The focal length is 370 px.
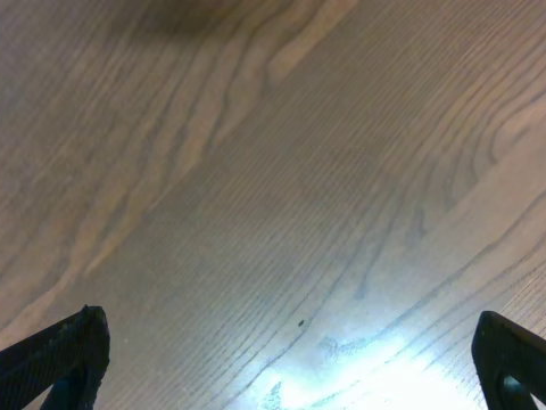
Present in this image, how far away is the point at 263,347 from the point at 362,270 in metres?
0.108

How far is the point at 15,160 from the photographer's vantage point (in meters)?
0.308

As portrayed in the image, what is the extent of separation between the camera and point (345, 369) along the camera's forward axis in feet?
1.050

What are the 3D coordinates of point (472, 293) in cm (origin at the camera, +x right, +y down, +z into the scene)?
(17.6, 7.8, 31.6)

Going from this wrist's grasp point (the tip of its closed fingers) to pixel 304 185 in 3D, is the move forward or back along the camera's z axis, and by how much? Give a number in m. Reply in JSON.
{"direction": "forward", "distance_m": 0.215}

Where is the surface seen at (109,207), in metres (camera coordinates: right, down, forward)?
(-0.135, 0.002, 0.311)

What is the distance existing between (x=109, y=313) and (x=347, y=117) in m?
0.259

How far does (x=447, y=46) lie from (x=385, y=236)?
0.556 feet

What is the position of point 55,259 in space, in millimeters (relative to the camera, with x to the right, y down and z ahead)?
(-180, 45, 313)

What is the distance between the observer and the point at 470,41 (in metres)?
0.303

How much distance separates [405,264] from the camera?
31.5cm

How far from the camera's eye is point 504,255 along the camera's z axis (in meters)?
0.314

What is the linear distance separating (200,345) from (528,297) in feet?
0.958

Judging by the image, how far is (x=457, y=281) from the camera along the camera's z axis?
31.6cm

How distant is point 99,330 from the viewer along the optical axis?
0.094 metres

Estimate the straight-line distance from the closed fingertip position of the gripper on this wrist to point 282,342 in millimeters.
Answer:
239

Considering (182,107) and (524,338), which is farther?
(182,107)

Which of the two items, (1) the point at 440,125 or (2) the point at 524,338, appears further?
(1) the point at 440,125

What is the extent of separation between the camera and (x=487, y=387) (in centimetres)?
8.7

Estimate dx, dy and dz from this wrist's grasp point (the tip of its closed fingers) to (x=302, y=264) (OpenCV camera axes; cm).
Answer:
(2.1, 1.6, 21.9)

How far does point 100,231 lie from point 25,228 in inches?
2.41

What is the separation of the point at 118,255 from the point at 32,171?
98 mm

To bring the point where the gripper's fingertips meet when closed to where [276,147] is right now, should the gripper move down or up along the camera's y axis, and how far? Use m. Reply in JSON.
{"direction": "up", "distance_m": 0.082}

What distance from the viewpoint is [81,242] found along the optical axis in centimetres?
31.3

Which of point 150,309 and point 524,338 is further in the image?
point 150,309
